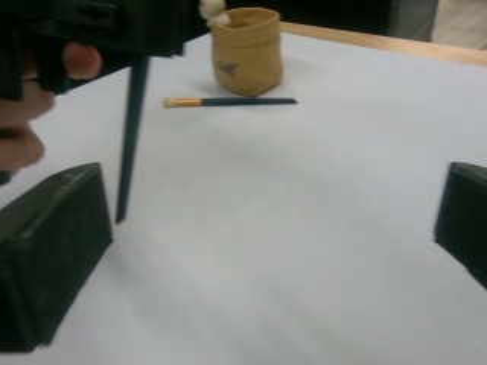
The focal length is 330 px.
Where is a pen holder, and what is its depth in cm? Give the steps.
Position in the image: (245, 46)
Opposite edges: (212, 51), (279, 51)
Span in pixels = 279 − 212 = 67 px
Real span ≈ 7.5 cm
Distance from the camera = focal length × real span / span in pixels = 330 × 7.5 / 67 = 36.9 cm
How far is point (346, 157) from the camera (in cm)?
27.5
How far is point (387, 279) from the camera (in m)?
0.19
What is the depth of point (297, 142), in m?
0.30
